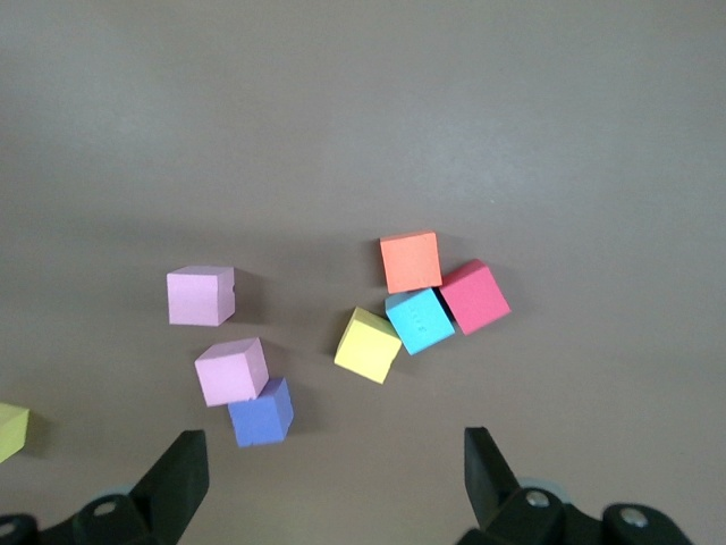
### Is the blue block at (416,315) the wrong answer to 'which is more to the left in this image, the blue block at (416,315) or the pink block at (233,375)?'
yes

### If the pink block at (233,375) and the blue block at (416,315) swapped places, would the pink block at (233,375) end up farther left in the picture?
no

